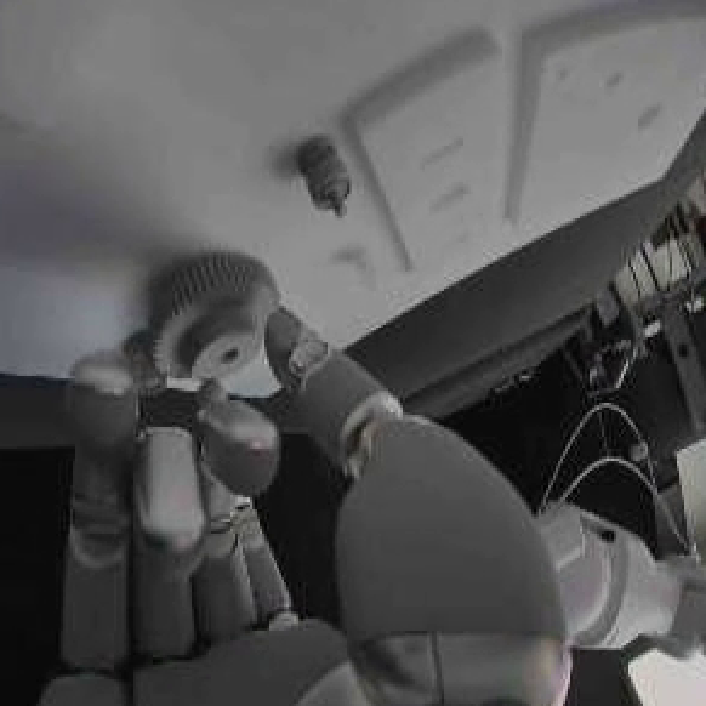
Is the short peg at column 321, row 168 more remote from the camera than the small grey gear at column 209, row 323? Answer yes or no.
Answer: no
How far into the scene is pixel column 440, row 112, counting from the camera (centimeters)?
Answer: The depth is 9.8 cm.
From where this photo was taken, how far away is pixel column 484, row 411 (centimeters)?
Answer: Looks like 239.9 cm.
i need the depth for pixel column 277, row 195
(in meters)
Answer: 0.111 m from the camera.
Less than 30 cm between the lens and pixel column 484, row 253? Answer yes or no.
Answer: yes
